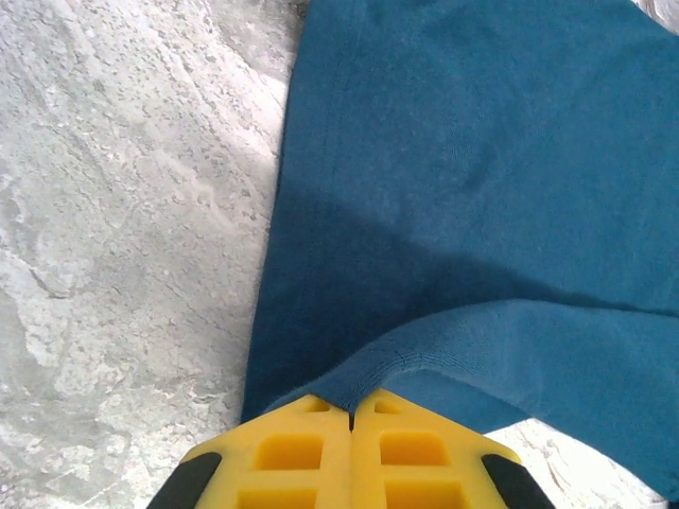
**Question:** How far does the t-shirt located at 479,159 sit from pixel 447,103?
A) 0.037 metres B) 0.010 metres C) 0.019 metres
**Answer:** A)

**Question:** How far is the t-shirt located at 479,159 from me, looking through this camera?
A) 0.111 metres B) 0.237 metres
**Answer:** B)

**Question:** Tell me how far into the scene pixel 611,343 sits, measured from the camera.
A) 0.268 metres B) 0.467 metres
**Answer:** A)

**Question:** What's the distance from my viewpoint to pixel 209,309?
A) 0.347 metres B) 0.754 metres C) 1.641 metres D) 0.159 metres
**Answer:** D)

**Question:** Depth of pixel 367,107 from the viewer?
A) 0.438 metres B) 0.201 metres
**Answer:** B)

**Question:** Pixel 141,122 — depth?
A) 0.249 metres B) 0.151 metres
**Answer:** B)

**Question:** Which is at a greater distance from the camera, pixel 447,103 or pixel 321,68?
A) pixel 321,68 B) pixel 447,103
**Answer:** B)

